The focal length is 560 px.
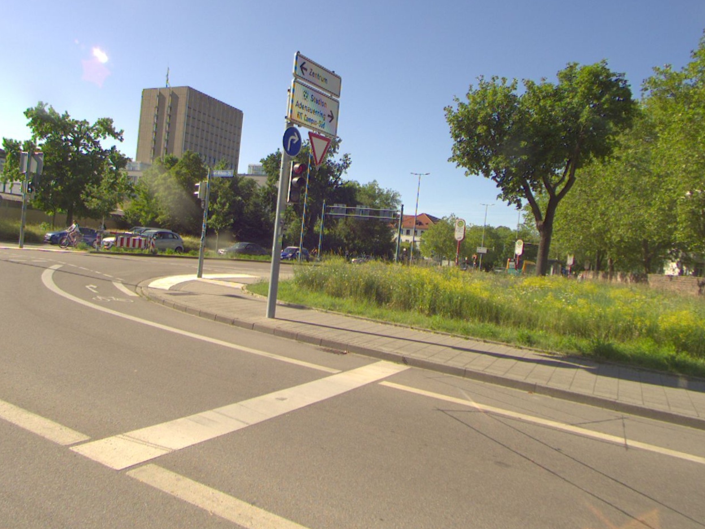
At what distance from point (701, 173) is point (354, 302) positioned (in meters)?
30.9

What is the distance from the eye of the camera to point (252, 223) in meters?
77.3

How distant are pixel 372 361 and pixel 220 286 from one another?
8.72 m

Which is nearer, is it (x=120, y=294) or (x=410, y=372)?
(x=410, y=372)

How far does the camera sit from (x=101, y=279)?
50.1 feet

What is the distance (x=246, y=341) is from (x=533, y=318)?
23.2ft

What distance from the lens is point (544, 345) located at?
11.4m

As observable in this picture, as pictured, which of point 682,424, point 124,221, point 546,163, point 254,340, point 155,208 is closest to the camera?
point 682,424

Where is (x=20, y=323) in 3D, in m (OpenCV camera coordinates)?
(-4.98, 0.86, 7.87)

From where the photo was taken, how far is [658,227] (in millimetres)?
40148

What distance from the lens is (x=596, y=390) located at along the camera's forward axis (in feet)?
28.0

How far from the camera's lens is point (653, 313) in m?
13.8

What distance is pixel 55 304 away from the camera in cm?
1028

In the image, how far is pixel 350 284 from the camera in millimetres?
14853

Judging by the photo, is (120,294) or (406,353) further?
(120,294)

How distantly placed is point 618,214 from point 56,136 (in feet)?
161

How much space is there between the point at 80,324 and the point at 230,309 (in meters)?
3.98

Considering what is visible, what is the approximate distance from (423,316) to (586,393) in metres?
5.42

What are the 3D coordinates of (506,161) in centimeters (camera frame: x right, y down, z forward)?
(654, -428, 2482)

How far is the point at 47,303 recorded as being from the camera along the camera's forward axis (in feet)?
33.5

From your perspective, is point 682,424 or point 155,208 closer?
point 682,424

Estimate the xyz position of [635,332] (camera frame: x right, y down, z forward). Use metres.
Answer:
(5.72, 1.34, 12.17)

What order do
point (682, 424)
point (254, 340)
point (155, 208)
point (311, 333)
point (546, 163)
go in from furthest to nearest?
point (155, 208) > point (546, 163) > point (311, 333) > point (254, 340) > point (682, 424)
